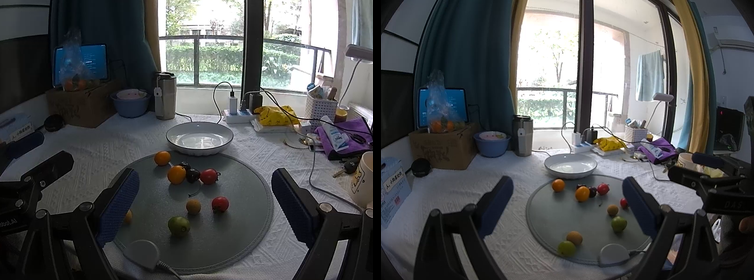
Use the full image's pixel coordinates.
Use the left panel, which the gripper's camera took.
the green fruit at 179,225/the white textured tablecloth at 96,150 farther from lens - The white textured tablecloth.
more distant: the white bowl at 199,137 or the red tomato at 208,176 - The white bowl.
